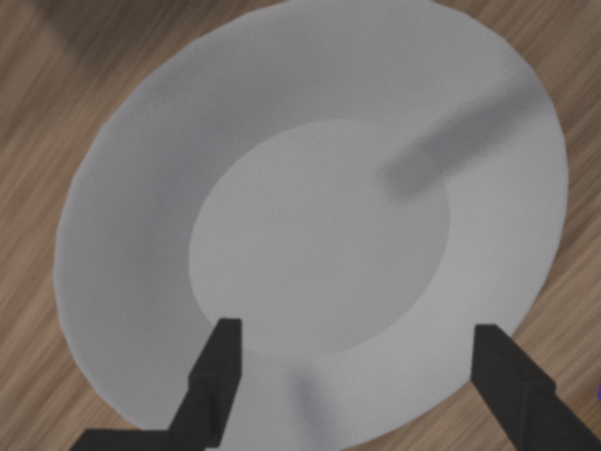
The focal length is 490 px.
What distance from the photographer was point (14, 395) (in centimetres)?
20.2

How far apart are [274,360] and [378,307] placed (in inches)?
2.15

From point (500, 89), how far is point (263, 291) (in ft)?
0.40

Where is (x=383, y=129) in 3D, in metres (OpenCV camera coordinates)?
(0.032, -0.037, 0.187)

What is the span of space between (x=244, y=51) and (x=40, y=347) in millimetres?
141

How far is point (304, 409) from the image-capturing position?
0.765ft

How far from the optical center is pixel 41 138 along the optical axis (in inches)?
6.29

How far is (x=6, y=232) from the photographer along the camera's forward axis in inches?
6.72

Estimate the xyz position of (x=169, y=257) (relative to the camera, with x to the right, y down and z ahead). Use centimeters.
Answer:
(-4.9, 1.2, 18.4)

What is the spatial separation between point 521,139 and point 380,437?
18.8 centimetres

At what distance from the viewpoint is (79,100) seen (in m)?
0.16

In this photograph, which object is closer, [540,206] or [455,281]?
[540,206]

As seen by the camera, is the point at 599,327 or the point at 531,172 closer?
the point at 531,172

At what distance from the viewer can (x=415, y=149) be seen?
195 mm

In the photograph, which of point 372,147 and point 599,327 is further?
point 599,327

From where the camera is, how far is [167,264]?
185 millimetres

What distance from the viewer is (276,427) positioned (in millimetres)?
228

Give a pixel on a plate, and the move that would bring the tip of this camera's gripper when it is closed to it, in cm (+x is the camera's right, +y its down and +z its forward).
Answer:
(313, 219), offset (-1.3, -4.2, 4.4)
